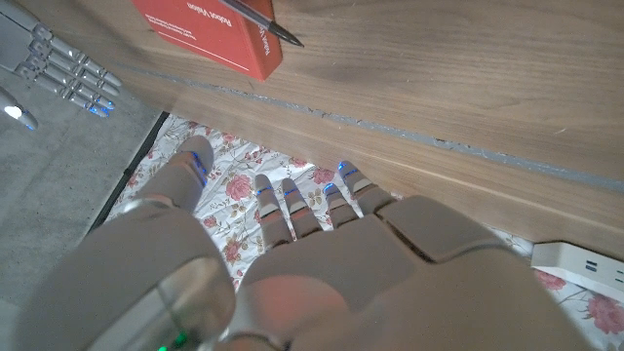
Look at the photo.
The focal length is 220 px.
> How much depth separates the spot at [550, 105] from the spot at [426, 173]? Measure in mm. Reply in plain English.
The difference in camera distance, the spot at [426, 173] minus the spot at [550, 105], is 194 mm.
> Depth of the spot at [65, 153] minus depth of the spot at [428, 101]? Measure in mm. Reply in plain English.
The range offset of the spot at [65, 153] beyond the spot at [428, 101] is 510 mm.
> Tell me how far into the scene the notebook at [210, 34] sits, measured from the camera. Measure in mm. Reply in plain English.
From the viewpoint of this photo, the notebook at [210, 34] is 234 mm away.
> quick check: the spot at [359, 152] or the spot at [291, 91] closer to cam? Reply in plain English.
Of the spot at [359, 152] and the spot at [291, 91], nearest the camera position is the spot at [291, 91].
> Estimate the camera's range to the spot at [150, 75]. Measure in mm. Reply in plain English.
The camera sees the spot at [150, 75] at a depth of 573 mm.
> Measure the notebook at [210, 34] to the spot at [150, 75], straight line. Measure in mm. Reply in plain English.
The segment joining the notebook at [210, 34] and the spot at [150, 75] has a length of 469 mm.
